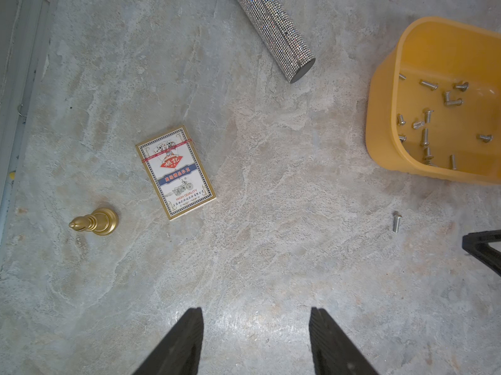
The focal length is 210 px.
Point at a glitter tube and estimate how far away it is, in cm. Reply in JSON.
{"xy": [277, 35], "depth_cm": 23.7}
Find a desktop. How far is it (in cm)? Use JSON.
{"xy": [291, 259], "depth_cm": 26.6}
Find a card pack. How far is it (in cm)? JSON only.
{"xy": [175, 171], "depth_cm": 23.3}
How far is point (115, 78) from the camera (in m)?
0.244
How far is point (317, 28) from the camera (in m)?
0.281
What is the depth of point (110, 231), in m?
0.228
